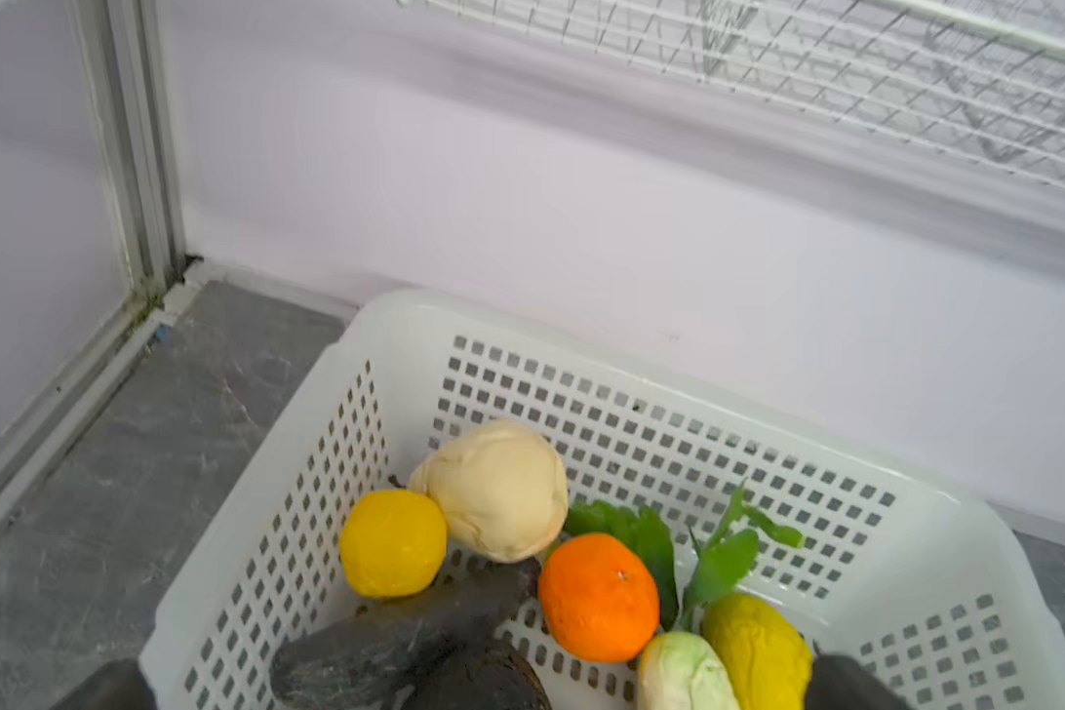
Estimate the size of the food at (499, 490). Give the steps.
Actual size ≈ 7.0 cm
Edge pixels: (456, 438), (546, 545)
Size in pixels = √((546 - 456)² + (545 - 438)²) = 140 px
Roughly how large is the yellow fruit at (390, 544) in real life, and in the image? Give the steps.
Actual size ≈ 5.4 cm
Edge pixels: (339, 544), (447, 544)
Size in pixels = 447 - 339 = 108 px
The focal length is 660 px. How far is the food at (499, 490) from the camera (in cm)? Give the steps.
Depth = focal length × actual size / size in pixels = 660 × 7.0 / 140 = 33.0 cm
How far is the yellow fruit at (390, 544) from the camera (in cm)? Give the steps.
Depth = focal length × actual size / size in pixels = 660 × 5.4 / 108 = 33.0 cm
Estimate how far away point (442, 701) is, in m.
0.275
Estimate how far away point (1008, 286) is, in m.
0.411
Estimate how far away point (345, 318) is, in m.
0.498
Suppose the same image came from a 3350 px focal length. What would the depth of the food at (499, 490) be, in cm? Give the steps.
Depth = focal length × actual size / size in pixels = 3350 × 7.0 / 140 = 167.5 cm
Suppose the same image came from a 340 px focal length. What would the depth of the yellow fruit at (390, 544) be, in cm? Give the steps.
Depth = focal length × actual size / size in pixels = 340 × 5.4 / 108 = 17.0 cm
